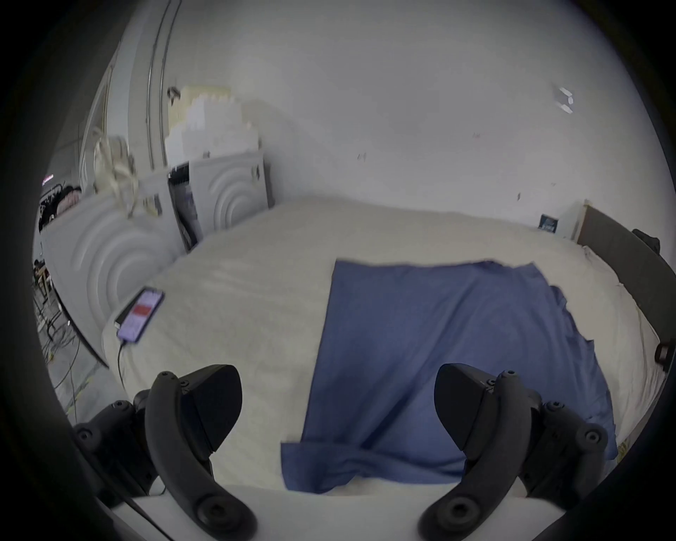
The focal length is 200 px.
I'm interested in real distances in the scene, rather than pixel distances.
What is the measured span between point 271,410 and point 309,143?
1.273m

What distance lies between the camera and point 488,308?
1.100ft

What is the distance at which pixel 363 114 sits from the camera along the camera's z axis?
0.873 metres

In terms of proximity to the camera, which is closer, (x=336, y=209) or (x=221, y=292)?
(x=221, y=292)

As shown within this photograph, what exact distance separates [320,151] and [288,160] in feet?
0.750

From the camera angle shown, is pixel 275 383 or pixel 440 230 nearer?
pixel 275 383

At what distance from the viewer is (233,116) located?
775 millimetres

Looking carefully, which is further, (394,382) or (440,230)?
(440,230)

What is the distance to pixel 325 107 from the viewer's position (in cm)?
90.0

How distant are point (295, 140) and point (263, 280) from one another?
1.035 m

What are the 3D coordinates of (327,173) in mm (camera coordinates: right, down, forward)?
(-66, -594, 1119)

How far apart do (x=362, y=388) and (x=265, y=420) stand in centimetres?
13.6

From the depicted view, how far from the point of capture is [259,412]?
0.676 feet

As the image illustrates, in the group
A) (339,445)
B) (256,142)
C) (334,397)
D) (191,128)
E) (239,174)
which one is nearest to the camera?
(339,445)

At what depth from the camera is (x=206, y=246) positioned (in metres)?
0.598

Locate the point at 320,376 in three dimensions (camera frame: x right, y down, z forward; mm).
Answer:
(-25, 149, 256)

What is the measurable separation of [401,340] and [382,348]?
0.117ft

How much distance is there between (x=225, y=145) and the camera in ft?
2.593

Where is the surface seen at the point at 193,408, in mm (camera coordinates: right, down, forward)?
(-52, 50, 48)

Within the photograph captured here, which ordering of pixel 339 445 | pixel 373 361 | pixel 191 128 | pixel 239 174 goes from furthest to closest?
pixel 239 174 > pixel 191 128 > pixel 373 361 > pixel 339 445

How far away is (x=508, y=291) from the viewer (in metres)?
0.368

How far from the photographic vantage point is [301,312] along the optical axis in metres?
0.365

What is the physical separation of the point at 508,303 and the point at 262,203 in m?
1.269
